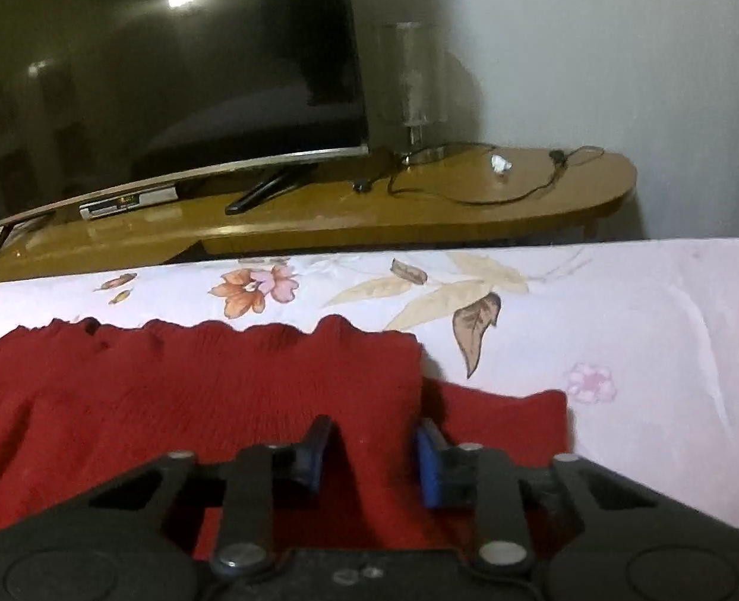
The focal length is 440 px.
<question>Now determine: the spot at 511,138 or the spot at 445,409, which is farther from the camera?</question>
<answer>Probably the spot at 511,138.</answer>
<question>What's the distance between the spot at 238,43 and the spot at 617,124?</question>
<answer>Somewhere around 787 mm.</answer>
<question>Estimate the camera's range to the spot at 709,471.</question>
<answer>That's 126 mm.</answer>
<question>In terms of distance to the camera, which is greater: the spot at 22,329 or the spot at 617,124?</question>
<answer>It would be the spot at 617,124.</answer>
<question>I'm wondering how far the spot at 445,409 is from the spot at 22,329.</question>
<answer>The distance is about 289 mm.</answer>
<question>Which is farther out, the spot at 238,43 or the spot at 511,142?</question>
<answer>The spot at 511,142, by depth.</answer>
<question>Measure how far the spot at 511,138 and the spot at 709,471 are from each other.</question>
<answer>The distance is about 885 mm.</answer>
